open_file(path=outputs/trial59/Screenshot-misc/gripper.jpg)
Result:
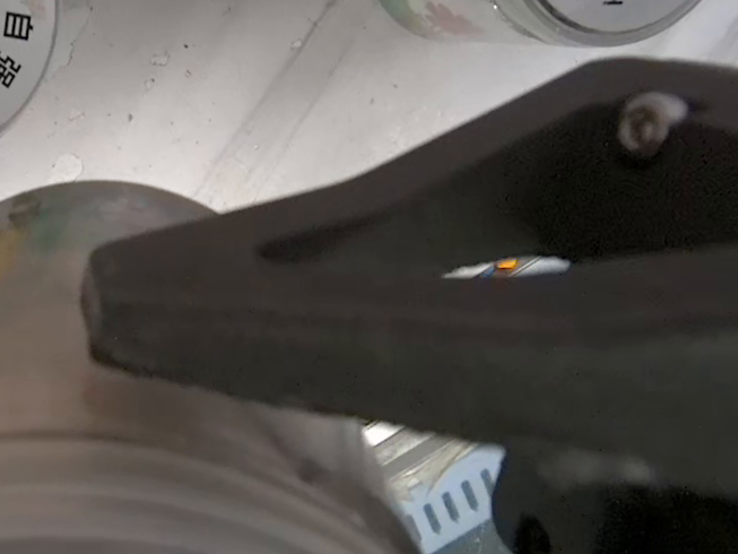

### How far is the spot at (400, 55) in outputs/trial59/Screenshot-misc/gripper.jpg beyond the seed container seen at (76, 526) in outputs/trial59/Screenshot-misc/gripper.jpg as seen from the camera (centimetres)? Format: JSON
{"estimate_cm": 29.3}

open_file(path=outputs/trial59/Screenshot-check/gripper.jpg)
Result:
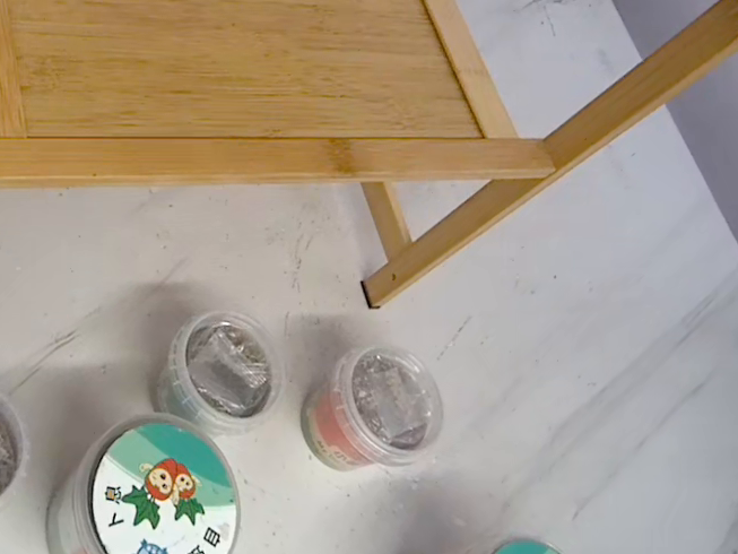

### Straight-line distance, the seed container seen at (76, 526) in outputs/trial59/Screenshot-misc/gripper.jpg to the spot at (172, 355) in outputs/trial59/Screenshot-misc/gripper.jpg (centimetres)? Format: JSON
{"estimate_cm": 1.5}

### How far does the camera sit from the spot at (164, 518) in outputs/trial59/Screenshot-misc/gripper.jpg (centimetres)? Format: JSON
{"estimate_cm": 5.6}

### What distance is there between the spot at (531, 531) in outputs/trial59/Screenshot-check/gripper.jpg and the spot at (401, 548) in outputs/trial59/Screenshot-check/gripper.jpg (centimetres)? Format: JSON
{"estimate_cm": 10.6}

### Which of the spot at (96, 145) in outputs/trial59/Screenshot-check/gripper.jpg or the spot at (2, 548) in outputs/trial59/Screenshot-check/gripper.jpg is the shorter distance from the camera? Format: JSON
{"estimate": "spot at (96, 145) in outputs/trial59/Screenshot-check/gripper.jpg"}

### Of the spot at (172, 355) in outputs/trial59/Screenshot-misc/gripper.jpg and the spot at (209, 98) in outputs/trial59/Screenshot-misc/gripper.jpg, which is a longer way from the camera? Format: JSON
{"estimate": "spot at (209, 98) in outputs/trial59/Screenshot-misc/gripper.jpg"}

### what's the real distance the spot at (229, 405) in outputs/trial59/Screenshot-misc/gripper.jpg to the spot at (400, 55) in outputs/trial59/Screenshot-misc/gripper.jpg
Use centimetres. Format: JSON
{"estimate_cm": 28.9}

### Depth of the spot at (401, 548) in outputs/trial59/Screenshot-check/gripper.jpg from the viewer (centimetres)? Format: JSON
{"estimate_cm": 54.0}

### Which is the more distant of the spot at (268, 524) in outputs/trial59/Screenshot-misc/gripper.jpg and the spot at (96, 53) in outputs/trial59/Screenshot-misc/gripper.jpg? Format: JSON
{"estimate": "spot at (96, 53) in outputs/trial59/Screenshot-misc/gripper.jpg"}

